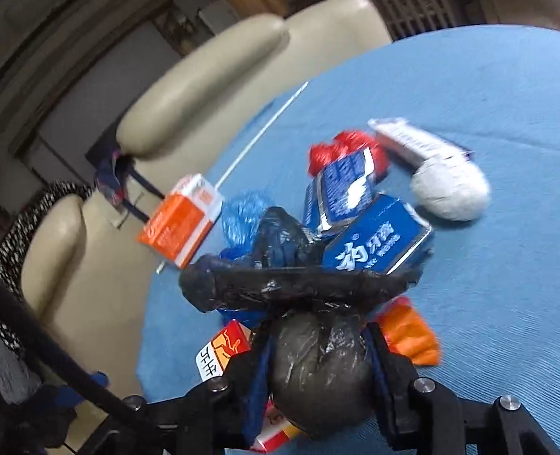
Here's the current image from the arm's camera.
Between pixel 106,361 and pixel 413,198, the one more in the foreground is pixel 413,198.
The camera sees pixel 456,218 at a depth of 6.7 inches.
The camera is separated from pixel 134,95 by 143.4 inches.
